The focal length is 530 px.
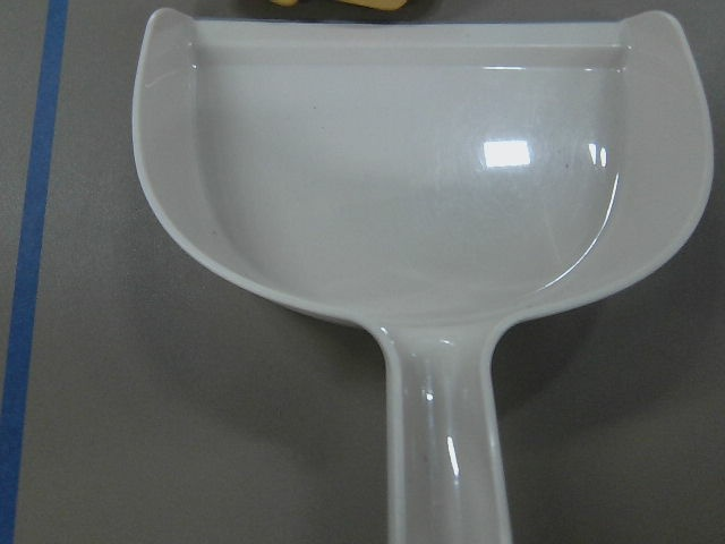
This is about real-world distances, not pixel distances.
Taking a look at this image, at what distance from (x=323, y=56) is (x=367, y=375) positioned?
0.501 feet

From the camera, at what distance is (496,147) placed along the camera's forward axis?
24.3 centimetres

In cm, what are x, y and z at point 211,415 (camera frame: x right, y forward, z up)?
(-6.1, 21.1, -5.6)

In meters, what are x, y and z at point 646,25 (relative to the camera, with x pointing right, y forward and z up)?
(0.131, 0.243, 0.116)

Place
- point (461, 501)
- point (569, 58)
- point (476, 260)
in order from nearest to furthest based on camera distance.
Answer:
1. point (461, 501)
2. point (476, 260)
3. point (569, 58)

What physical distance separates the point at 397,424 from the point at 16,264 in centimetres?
18.2

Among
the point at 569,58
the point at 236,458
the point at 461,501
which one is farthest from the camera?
the point at 569,58

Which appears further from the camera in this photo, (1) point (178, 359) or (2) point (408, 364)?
(1) point (178, 359)

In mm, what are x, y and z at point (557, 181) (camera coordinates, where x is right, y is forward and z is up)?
(88, 238, 42)

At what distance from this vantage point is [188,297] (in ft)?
0.734

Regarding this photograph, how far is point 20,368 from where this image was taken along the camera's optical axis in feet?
0.706

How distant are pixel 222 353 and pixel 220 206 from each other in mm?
64

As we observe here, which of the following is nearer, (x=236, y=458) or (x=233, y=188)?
(x=236, y=458)

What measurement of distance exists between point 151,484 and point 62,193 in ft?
0.437

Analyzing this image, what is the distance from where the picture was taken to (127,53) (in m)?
0.256

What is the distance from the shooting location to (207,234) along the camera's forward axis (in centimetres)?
22.0

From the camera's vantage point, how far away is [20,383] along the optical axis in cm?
21.4

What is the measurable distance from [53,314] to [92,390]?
0.122 ft

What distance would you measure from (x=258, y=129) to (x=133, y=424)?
138mm

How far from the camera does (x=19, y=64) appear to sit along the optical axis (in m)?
0.254

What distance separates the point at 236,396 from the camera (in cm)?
21.3

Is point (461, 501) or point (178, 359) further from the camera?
point (178, 359)

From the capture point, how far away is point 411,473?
0.494ft
